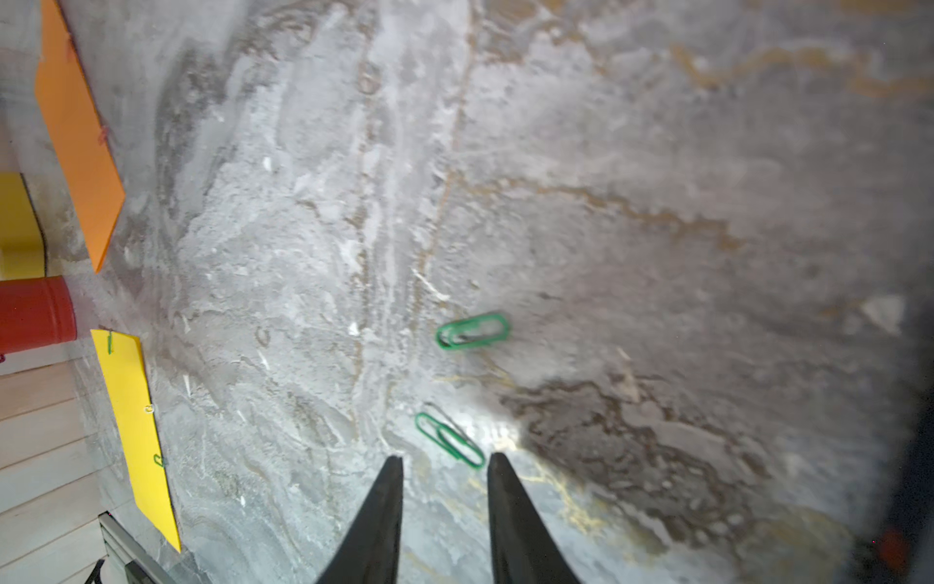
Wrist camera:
Q1. Would tapping the yellow document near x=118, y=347 from the right move it closer to the middle of the image?
A1. No

Q2. Of the yellow document and the green paperclip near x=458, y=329, is the green paperclip the one that isn't nearer the camera?
A2. No

Q3. If a plate must go to the left of both the yellow document and the green paperclip in the image, which one must it go beside, the yellow document or the green paperclip?
A3. The yellow document

